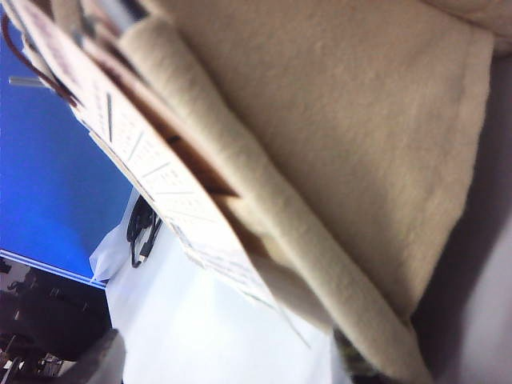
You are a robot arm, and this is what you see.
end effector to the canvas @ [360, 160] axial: 23 mm
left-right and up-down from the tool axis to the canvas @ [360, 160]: right 34 mm, up 39 mm
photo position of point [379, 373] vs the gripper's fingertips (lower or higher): lower
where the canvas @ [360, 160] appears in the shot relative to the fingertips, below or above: above
